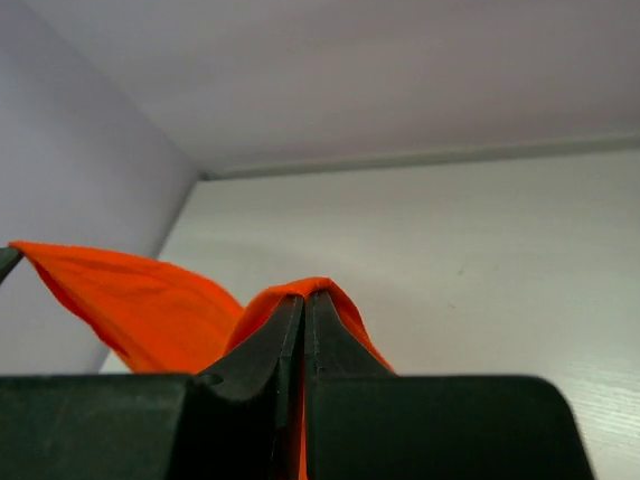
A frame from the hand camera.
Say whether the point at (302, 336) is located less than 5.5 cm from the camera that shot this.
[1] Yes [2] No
2

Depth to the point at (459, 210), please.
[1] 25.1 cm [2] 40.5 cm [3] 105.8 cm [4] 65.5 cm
4

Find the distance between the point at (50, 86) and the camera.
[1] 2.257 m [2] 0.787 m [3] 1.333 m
2

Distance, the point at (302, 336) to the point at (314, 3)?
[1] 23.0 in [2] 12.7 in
1

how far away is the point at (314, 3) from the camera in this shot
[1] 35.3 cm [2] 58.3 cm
2

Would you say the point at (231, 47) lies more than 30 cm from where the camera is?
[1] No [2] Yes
2

